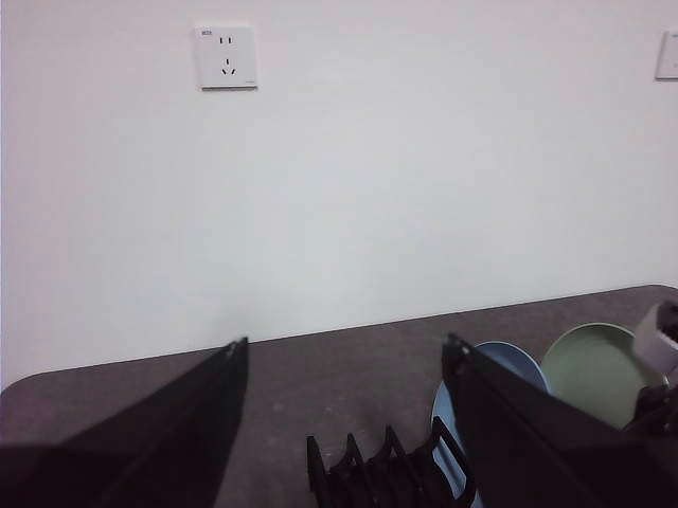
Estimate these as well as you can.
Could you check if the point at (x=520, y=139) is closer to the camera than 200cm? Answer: Yes.
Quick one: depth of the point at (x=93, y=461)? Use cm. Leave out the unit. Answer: 6.5
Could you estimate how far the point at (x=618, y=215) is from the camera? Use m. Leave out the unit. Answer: 1.036
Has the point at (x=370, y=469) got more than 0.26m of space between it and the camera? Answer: Yes.
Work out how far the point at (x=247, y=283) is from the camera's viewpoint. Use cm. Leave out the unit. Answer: 88.6
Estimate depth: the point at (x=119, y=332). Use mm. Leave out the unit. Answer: 859
